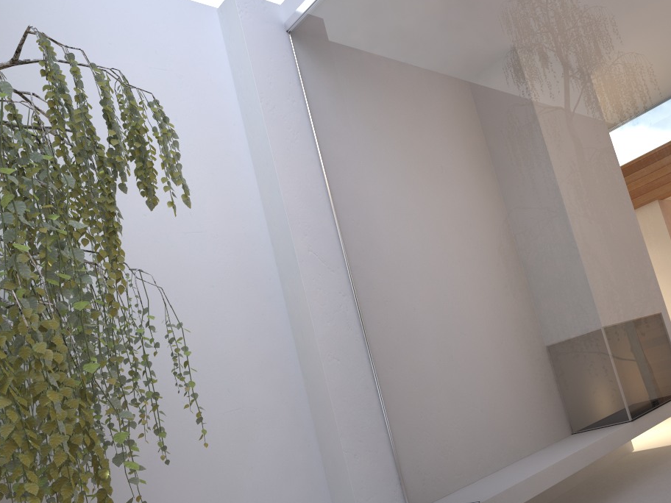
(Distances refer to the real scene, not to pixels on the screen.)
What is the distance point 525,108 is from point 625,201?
0.62 meters

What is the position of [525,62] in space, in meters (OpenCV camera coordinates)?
(0.76, -0.79, 2.50)

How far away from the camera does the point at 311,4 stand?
3.64m

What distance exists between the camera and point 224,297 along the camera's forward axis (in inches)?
127

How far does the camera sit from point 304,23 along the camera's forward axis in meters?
3.72

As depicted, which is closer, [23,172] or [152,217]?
[23,172]

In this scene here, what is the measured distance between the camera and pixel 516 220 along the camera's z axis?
2.54 m

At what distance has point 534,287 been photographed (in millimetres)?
2470

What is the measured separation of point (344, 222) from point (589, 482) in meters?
1.88

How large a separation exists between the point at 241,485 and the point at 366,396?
70cm

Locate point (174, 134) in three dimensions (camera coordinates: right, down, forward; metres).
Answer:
(-0.46, -0.34, 2.06)

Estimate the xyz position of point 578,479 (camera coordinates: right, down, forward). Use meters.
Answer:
(0.97, 0.92, 2.30)

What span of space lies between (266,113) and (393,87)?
0.75 m

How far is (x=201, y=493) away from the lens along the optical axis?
9.27ft

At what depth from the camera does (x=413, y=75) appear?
3.03 metres

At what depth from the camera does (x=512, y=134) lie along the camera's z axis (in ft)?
8.39

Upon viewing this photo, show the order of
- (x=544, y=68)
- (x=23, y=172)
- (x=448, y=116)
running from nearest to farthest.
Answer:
1. (x=23, y=172)
2. (x=544, y=68)
3. (x=448, y=116)

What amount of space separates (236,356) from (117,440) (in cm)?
175

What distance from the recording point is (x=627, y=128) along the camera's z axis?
2129mm

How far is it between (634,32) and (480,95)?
75 cm

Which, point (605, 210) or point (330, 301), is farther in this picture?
point (330, 301)

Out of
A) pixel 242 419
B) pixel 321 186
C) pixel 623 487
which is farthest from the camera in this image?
pixel 321 186

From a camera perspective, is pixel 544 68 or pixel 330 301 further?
pixel 330 301
